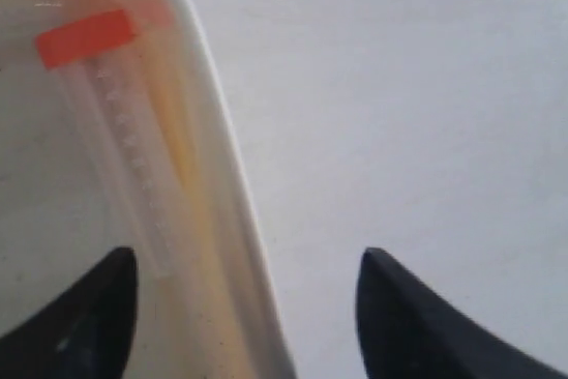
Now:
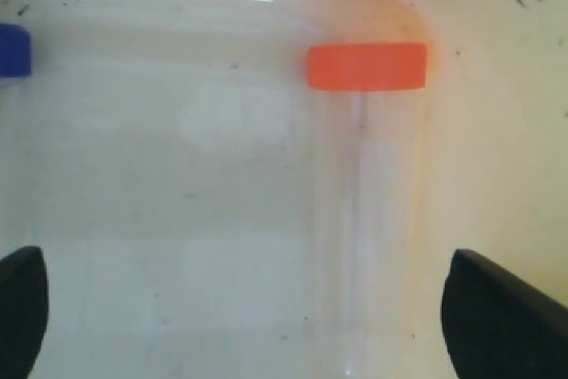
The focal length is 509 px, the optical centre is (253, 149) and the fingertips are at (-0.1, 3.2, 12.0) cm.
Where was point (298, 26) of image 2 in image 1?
[46, 18]
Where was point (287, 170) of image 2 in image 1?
[73, 136]
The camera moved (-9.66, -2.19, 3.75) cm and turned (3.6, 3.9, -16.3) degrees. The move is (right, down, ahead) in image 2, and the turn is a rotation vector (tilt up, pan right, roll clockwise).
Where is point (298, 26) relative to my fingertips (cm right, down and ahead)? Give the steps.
Match in image 1: (46, 18)
Lens distortion: small
Without the rotation = (46, 18) rotated by (-3.6, -3.9, 16.3) degrees = (51, -10)
Disparity in x = 51 − 298 = -247 px
Pixels from centre = 51 − 253 = -202 px
Depth = (focal length × move right − pixels from centre × move ahead) ÷ disparity = (509 × (-9.66) − (-202) × 3.75) ÷ (-247) = (-4916.94 − (-757.5)) ÷ (-247) = -4159.44 ÷ (-247) = 16.8 cm
Right of the camera = (x − centre x) × depth ÷ focal length = (298 − 253) × 16.8 ÷ 509 = 1.5 cm
Down from the camera = (y − centre y) × depth ÷ focal length = (26 − 149) × 16.8 ÷ 509 = -4.1 cm
From the fingertips = (right, down, depth) − fingertips = (1.5, -4.1, 16.8) − (-0.1, 3.2, 12.0) = (1.6, -7.3, 4.8) cm
Would the fingertips close on that exact spot? no
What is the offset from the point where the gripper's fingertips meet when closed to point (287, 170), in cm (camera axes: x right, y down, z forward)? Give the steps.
Match in image 1: (73, 136)
Lens distortion: small
Without the rotation = (73, 136) rotated by (-3.6, -3.9, 16.3) degrees = (41, 111)
Disparity in x = 41 − 287 = -246 px
Pixels from centre = 41 − 253 = -212 px
Depth = (focal length × move right − pixels from centre × move ahead) ÷ disparity = (509 × (-9.66) − (-212) × 3.75) ÷ (-246) = (-4916.94 − (-795)) ÷ (-246) = -4121.94 ÷ (-246) = 16.8 cm
Right of the camera = (x − centre x) × depth ÷ focal length = (287 − 253) × 16.8 ÷ 509 = 1.1 cm
Down from the camera = (y − centre y) × depth ÷ focal length = (170 − 149) × 16.8 ÷ 509 = 0.7 cm
From the fingertips = (right, down, depth) − fingertips = (1.1, 0.7, 16.8) − (-0.1, 3.2, 12.0) = (1.2, -2.5, 4.8) cm
Would the fingertips close on that exact spot? no
